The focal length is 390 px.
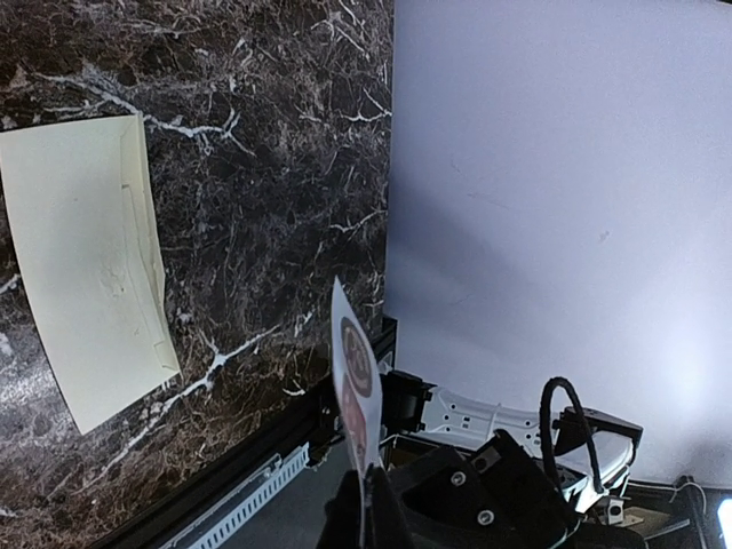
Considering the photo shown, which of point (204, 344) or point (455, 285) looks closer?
point (204, 344)

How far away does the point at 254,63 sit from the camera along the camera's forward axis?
0.343 meters

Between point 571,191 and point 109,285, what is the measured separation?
68.6cm

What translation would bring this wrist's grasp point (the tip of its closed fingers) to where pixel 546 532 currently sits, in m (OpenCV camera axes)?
(0.073, 0.047, 0.027)

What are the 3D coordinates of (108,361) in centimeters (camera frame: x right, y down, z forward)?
(-18.7, 6.5, 25.1)

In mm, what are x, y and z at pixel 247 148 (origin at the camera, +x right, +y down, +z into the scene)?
(-106, -125, 361)

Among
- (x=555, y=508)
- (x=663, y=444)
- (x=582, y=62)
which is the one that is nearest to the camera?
(x=555, y=508)

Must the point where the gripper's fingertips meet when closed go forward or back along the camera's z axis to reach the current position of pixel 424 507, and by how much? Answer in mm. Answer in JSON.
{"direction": "forward", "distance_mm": 55}

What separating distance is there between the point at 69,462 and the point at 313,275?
360 millimetres

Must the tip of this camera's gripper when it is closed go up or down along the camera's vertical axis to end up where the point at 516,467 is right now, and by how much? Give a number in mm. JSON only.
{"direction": "down", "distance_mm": 34}

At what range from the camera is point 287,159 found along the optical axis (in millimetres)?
421

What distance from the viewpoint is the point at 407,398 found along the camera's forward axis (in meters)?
0.548

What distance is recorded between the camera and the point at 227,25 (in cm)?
29.9

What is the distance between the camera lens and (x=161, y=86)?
25.8 centimetres

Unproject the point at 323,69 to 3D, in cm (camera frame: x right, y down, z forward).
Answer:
(-4.2, -26.1, 44.8)

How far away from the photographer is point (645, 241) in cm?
56.3

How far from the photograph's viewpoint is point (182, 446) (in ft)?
1.080

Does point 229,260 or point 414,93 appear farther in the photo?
point 414,93

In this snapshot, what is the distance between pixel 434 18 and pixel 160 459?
829 mm

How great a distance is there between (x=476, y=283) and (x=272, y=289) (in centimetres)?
43.7

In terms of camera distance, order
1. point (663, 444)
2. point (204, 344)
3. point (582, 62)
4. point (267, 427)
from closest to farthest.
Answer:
1. point (204, 344)
2. point (267, 427)
3. point (582, 62)
4. point (663, 444)

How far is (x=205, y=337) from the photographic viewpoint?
1.143 ft

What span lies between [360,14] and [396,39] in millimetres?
214

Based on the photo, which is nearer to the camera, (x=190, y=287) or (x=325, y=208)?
(x=190, y=287)

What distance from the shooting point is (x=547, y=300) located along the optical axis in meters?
0.669

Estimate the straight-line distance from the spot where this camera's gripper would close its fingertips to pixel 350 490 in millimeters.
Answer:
16

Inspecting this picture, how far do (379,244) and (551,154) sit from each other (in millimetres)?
352
